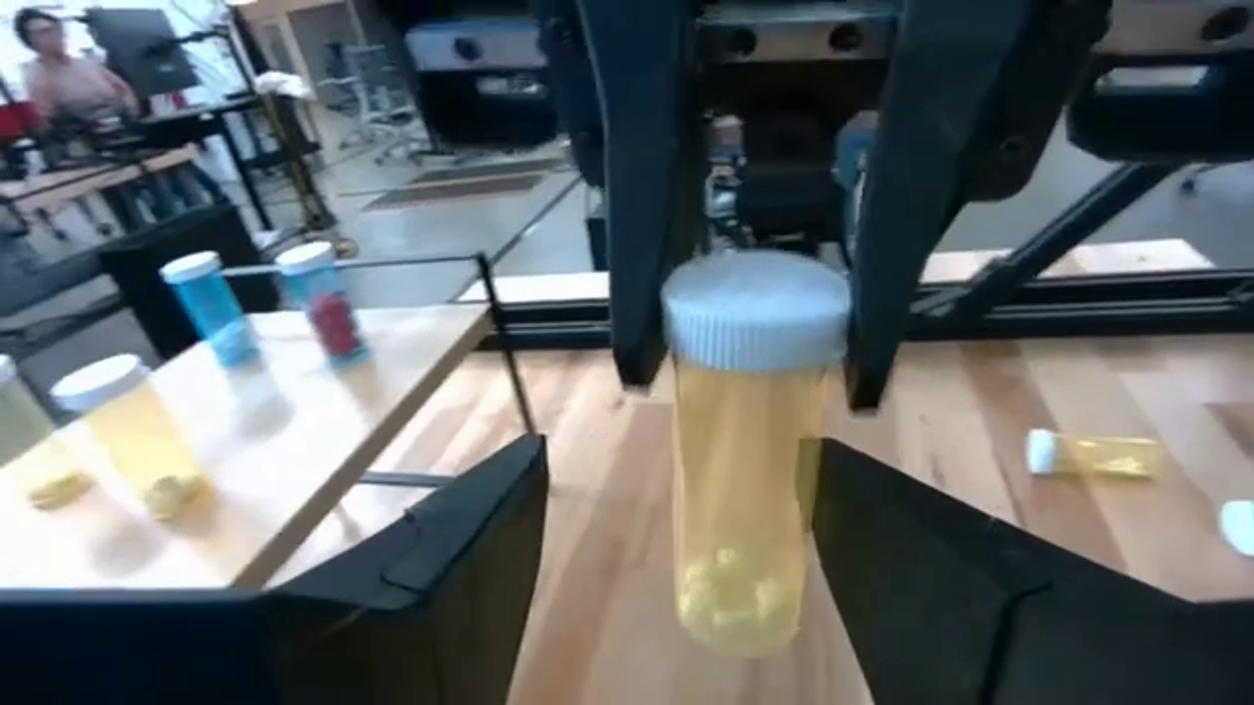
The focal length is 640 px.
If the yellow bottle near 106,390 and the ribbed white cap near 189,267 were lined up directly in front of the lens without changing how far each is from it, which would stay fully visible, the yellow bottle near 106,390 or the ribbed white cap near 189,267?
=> The yellow bottle.
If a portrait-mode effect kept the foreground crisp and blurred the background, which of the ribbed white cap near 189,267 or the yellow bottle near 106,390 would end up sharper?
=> The yellow bottle.
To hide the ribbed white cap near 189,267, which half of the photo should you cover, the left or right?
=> Left.
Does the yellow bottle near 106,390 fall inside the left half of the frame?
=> Yes.
